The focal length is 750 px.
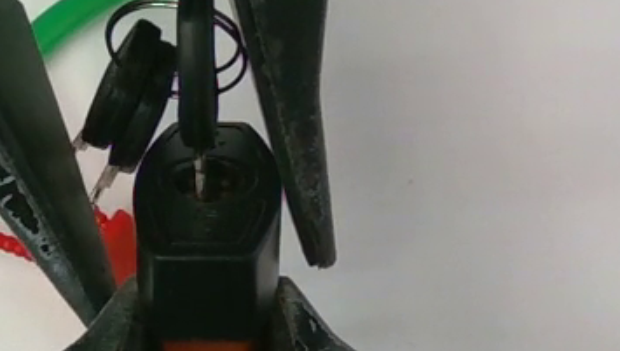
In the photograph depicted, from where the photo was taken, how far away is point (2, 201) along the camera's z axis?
112 millimetres

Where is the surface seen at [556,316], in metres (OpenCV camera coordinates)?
(0.093, 0.055, 0.301)

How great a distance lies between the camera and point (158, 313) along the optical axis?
4.23 inches

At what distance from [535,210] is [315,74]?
0.714 ft

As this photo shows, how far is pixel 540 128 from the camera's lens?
0.32 metres

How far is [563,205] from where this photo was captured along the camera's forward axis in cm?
31.7

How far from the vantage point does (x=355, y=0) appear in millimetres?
309

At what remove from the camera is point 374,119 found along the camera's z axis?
297mm

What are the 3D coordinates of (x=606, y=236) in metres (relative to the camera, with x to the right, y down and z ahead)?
(0.118, 0.025, 0.320)

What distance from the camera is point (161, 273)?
0.344ft

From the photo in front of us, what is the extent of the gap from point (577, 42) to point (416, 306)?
143mm

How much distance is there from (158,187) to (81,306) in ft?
0.10

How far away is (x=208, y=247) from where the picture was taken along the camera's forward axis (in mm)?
105

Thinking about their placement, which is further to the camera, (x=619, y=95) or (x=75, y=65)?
(x=619, y=95)

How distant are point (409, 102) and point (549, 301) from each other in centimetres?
9.4

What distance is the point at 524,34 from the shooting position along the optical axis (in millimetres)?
334

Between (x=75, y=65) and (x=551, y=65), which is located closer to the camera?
(x=75, y=65)

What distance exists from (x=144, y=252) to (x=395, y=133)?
202mm

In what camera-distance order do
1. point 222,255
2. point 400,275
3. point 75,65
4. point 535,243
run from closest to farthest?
point 222,255, point 75,65, point 400,275, point 535,243

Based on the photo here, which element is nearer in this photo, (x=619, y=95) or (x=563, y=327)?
(x=563, y=327)

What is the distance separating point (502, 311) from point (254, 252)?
20.8 centimetres

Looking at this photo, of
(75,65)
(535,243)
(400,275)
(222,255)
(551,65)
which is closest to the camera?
(222,255)

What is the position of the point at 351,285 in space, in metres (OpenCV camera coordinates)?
(0.014, 0.040, 0.275)
